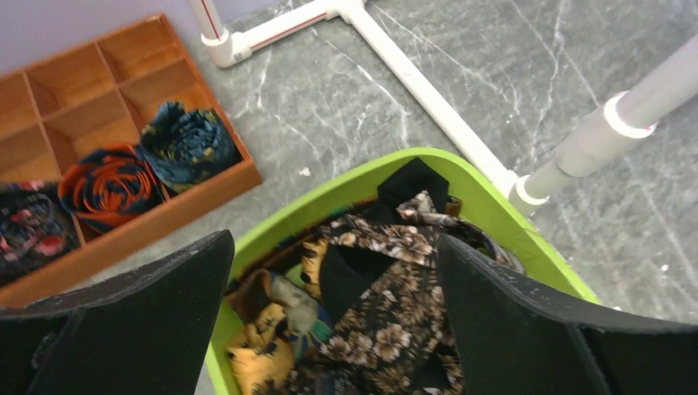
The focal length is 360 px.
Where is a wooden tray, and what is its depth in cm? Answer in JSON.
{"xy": [86, 106], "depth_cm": 39.7}
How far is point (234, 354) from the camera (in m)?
0.272
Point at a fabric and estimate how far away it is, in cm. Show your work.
Position in the image: (199, 160)
Edge pixels: (163, 104), (205, 179)
Size in the image = sqrt((205 - 163)^2 + (179 - 104)^2) = 86 px
Real size ≈ 8.1 cm
Depth = focal length * real size / size in the image = 360 * 8.1 / 86 = 33.9 cm
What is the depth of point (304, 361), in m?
0.286
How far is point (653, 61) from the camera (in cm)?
48.2
